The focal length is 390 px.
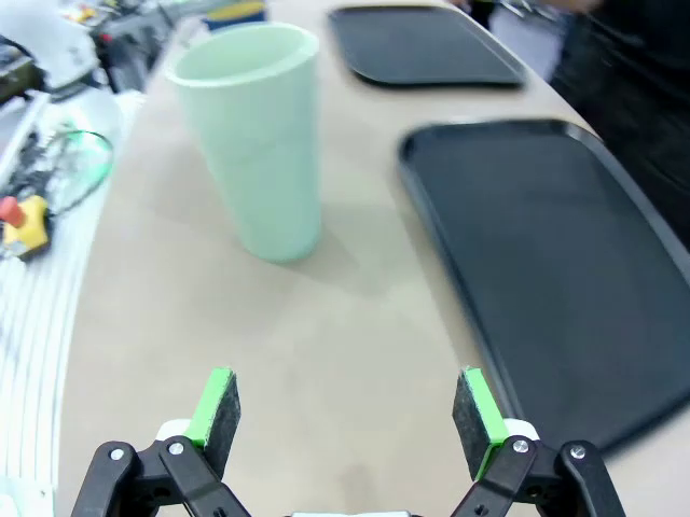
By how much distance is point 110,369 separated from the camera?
0.253m

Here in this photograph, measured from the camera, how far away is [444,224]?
0.320 meters

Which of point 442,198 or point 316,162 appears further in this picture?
point 442,198

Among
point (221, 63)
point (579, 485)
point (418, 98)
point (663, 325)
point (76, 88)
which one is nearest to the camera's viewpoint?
point (579, 485)

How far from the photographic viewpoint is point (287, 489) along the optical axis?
8.13 inches

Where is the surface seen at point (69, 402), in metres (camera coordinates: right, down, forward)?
(-0.217, 0.106, 0.236)

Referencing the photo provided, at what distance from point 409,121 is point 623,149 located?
1.034 feet

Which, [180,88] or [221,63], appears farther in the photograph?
[221,63]

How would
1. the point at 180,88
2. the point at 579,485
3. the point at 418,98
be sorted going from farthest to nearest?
the point at 418,98
the point at 180,88
the point at 579,485

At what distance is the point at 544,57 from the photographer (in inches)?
100.26

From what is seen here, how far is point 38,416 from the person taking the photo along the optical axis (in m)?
0.354

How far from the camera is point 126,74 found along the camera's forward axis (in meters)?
1.511

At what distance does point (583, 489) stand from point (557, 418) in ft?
0.591

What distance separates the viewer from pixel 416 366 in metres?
0.252

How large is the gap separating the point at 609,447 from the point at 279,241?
280mm

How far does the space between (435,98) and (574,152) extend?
18.2cm

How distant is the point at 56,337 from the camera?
41.8 cm

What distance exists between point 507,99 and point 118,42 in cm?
175.0

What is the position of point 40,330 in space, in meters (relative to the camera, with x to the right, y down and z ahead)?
(-0.434, 0.090, 0.424)

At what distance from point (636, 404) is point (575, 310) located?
0.298 feet

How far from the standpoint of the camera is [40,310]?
0.441 metres

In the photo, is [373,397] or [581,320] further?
[581,320]

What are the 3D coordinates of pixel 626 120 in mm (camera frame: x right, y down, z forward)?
(386, -202, 408)
